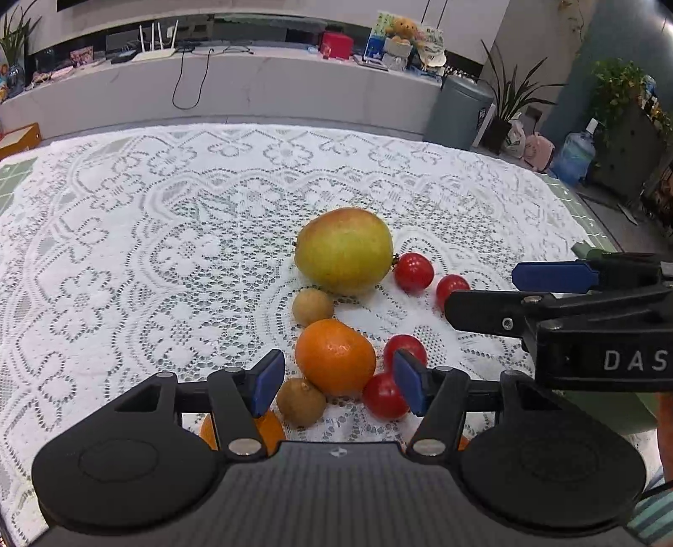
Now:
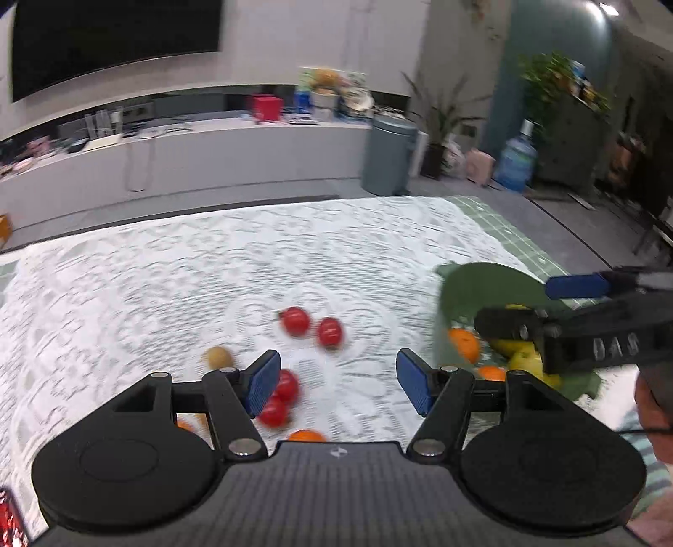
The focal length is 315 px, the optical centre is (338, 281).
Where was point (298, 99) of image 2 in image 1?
[370, 43]
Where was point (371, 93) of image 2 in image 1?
[446, 53]
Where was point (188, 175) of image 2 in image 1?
[242, 99]
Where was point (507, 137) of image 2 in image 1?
[570, 130]
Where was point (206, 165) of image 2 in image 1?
[263, 91]
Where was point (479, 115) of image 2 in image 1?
[550, 100]
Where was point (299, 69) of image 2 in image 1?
[378, 13]
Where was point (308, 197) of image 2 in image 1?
hidden
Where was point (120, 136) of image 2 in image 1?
[173, 50]
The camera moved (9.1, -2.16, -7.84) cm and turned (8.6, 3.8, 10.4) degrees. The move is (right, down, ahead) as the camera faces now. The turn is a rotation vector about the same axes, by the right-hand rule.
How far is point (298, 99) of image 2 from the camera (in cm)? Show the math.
Same point in image 1: (370, 43)
Lens distortion: too large to triangulate
Depth by eye: about 154.3 cm
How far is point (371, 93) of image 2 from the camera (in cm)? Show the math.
Same point in image 1: (446, 53)
Lens distortion: too large to triangulate
Depth by eye: about 168.2 cm
